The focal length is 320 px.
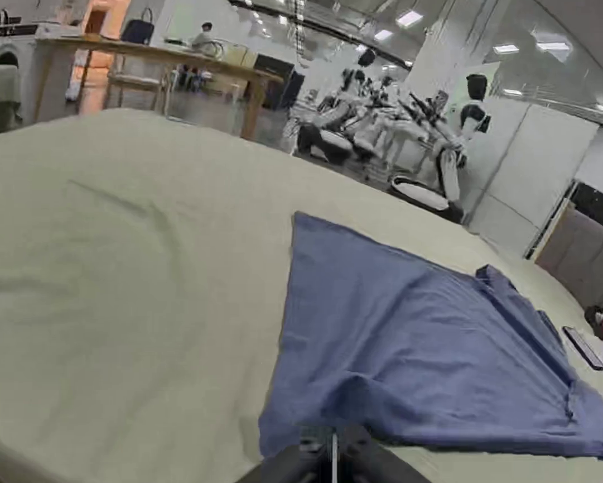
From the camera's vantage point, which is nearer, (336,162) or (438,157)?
(438,157)

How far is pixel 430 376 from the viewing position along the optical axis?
0.30 meters

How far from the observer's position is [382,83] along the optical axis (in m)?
4.64

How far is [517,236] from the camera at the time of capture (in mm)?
2699

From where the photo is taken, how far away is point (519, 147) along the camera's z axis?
9.492 feet

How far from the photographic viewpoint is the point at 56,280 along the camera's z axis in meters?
0.26

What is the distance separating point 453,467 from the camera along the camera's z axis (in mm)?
207

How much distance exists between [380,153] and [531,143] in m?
2.47

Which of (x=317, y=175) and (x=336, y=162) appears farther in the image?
(x=336, y=162)

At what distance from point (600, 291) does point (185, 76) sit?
23.000 feet

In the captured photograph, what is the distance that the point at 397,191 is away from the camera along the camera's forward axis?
8.890ft

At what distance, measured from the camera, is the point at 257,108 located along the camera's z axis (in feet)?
5.98

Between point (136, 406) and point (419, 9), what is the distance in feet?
26.10

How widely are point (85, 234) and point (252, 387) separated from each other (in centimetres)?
27.9

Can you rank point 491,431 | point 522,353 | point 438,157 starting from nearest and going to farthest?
1. point 491,431
2. point 522,353
3. point 438,157

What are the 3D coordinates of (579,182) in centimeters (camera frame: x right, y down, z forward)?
(400.9, -103.2, 341.9)

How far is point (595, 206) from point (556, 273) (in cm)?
349.1

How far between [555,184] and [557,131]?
0.61 meters

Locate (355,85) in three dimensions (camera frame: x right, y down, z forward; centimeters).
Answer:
(60.4, -190.4, 353.1)

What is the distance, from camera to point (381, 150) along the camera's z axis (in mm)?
4837

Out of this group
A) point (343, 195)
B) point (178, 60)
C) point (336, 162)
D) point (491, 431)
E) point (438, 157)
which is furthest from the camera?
point (336, 162)

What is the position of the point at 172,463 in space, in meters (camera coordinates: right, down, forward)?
(-0.086, 0.136, 0.158)

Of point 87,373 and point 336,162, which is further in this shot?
point 336,162
